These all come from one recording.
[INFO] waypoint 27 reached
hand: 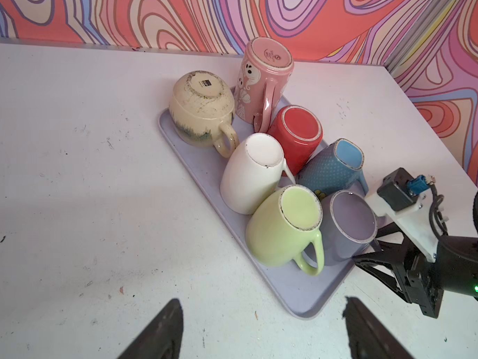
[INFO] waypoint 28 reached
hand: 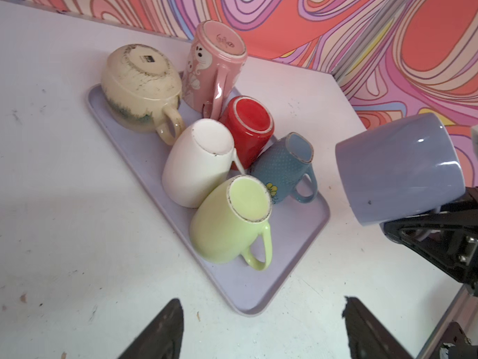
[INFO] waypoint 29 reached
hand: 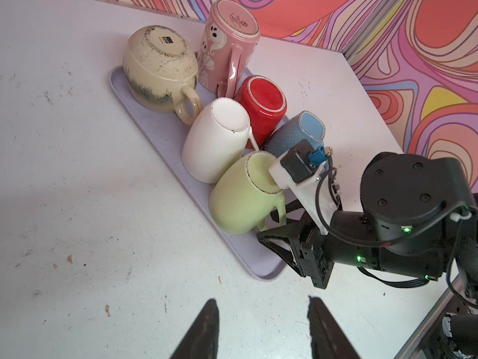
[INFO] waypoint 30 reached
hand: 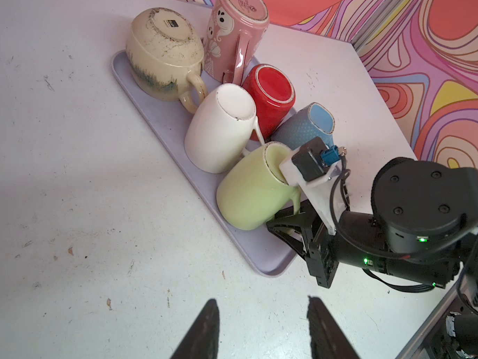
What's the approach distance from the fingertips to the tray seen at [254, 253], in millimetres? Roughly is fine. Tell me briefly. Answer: Approx. 188 millimeters.
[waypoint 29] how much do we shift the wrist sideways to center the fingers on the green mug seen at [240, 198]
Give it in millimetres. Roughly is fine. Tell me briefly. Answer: I'd say 25 millimeters to the left.
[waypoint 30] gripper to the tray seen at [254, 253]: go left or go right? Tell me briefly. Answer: Going by the photo, left.
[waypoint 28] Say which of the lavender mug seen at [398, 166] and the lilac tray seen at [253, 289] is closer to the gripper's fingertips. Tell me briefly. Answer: It's the lavender mug that's closer.
